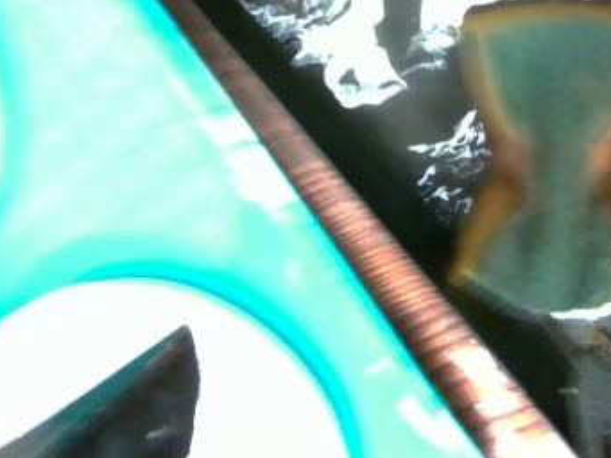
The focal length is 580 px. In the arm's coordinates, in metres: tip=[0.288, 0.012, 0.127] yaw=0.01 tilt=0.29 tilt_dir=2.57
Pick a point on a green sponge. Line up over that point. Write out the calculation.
Green sponge: pixel (554, 169)
Where the gripper would land: (471, 158)
Gap right in the picture ~ 0.029 m
Gap up in the picture ~ 0.000 m
Picture right, in the arm's axes = (cos(yaw), sin(yaw)) = (cos(0.01), sin(0.01)) = (1.000, 0.010)
Picture up, in the arm's axes = (-sin(yaw), cos(yaw)) = (-0.010, 1.000)
Move = gap right * picture right + gap up * picture up = 0.029 * (1.000, 0.010) + 0.000 * (-0.010, 1.000) = (0.029, 0.000) m
Target = tip + move = (0.288, 0.012) + (0.029, 0.000) = (0.317, 0.012) m
Distance to move = sqrt(0.029**2 + 0.000**2) = 0.029 m
Lined up before moving (within 0.02 m)? 0.029 >= 0.02, so no
